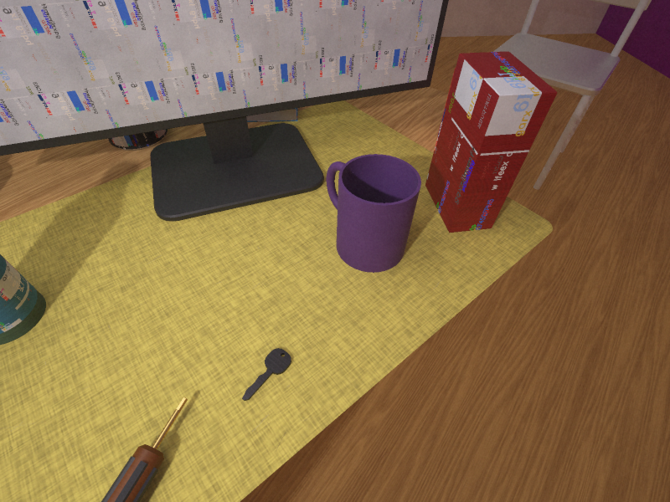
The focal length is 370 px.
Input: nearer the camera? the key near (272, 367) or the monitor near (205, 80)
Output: the key
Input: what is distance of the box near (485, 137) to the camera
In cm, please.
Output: ~34.5 cm
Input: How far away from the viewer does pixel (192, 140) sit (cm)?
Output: ~54.5 cm
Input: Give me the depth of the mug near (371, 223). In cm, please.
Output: ~34.6 cm
